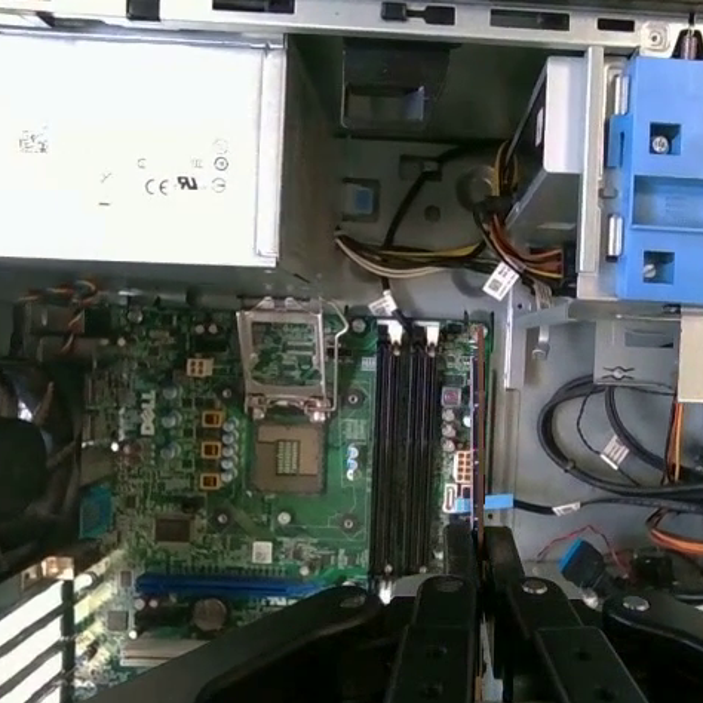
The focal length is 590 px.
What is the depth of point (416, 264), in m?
0.35
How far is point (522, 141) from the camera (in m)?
0.26
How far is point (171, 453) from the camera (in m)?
0.34
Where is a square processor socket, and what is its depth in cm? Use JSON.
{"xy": [286, 445], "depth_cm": 34.6}
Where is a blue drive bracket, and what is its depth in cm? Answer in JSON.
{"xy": [680, 180], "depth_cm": 19.7}
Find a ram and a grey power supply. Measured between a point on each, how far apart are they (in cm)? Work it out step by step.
Ram: pixel (479, 430), depth ~ 34.5 cm
Grey power supply: pixel (111, 147), depth ~ 20.2 cm
Offset across the image ~ 17.9 cm
Depth offset = 34.5 - 20.2 = 14.3 cm
Total distance = sqrt(offset across the image**2 + depth offset**2) = sqrt(17.9**2 + 14.3**2) = 22.9 cm
